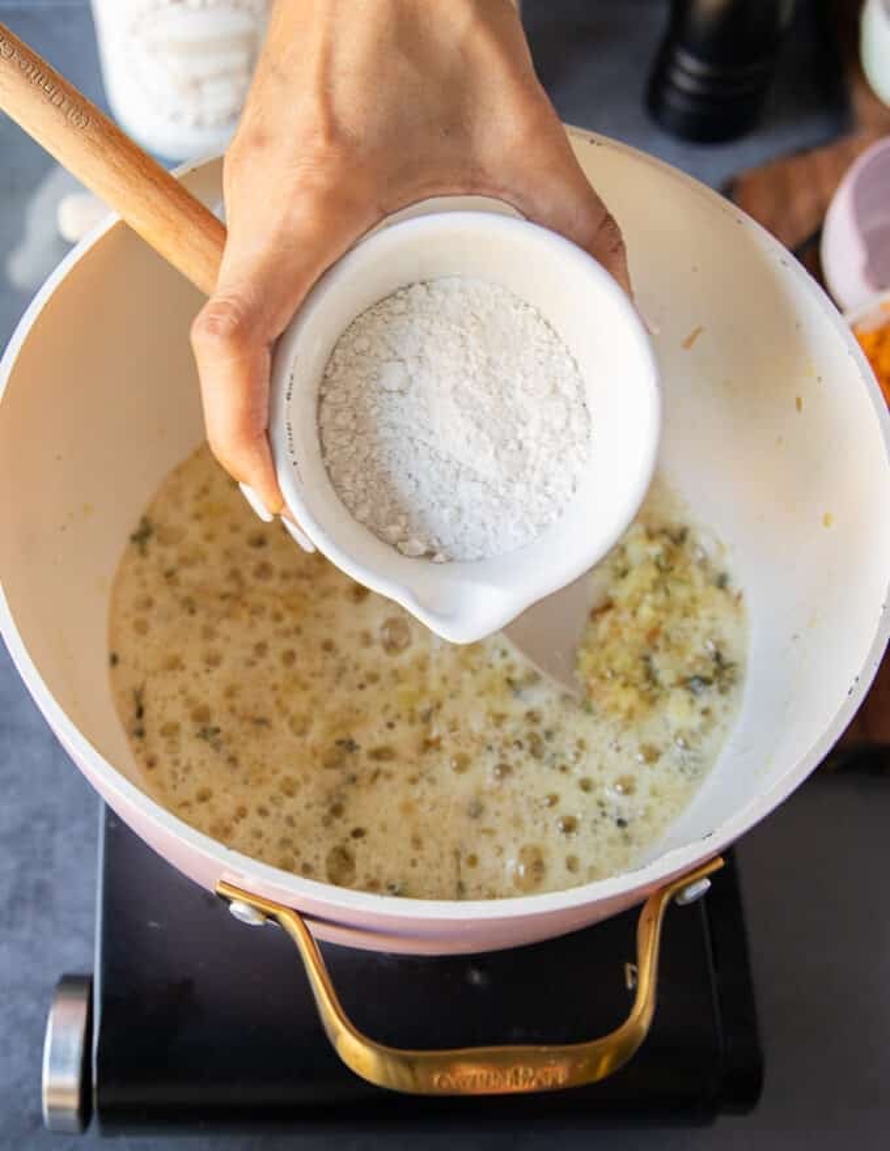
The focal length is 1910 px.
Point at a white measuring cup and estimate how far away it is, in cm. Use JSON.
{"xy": [584, 338], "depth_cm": 59.2}
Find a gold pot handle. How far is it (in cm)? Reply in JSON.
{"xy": [487, 1061], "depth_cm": 56.9}
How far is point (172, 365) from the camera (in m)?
0.713
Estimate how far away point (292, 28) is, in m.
0.576
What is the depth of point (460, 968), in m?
0.647
